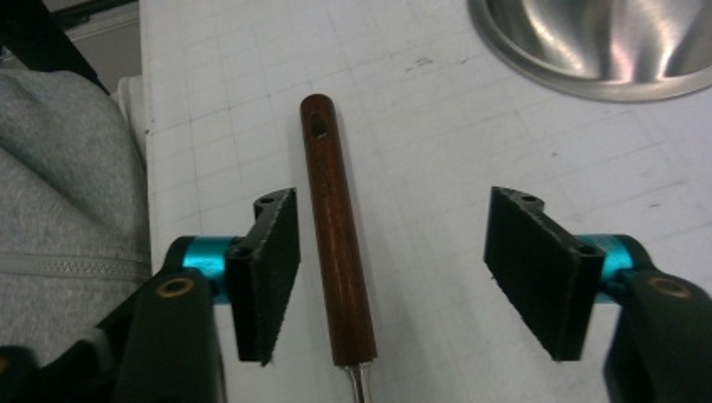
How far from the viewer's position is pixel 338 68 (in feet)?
0.68

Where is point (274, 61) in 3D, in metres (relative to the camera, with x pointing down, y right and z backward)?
(-0.083, -0.048, -0.216)

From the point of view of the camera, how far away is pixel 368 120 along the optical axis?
0.19 metres

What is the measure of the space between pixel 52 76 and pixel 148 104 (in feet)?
0.59

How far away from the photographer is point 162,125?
0.21m

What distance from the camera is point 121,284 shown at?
0.22 m

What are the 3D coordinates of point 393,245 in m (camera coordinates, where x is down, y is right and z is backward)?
(0.020, 0.017, -0.164)

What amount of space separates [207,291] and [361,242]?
0.346ft

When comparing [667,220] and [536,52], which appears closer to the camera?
[667,220]

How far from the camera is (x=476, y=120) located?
0.18 meters

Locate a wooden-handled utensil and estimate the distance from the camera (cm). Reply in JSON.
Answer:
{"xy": [335, 244], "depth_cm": 15.2}

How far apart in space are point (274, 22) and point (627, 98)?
0.20m

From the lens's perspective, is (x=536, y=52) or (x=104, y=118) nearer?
(x=536, y=52)

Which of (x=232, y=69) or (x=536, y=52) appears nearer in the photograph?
(x=536, y=52)

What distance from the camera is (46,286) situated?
0.21m

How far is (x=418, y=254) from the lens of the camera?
16.1cm

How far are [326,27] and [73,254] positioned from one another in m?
0.20

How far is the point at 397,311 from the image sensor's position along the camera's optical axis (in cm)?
15.3
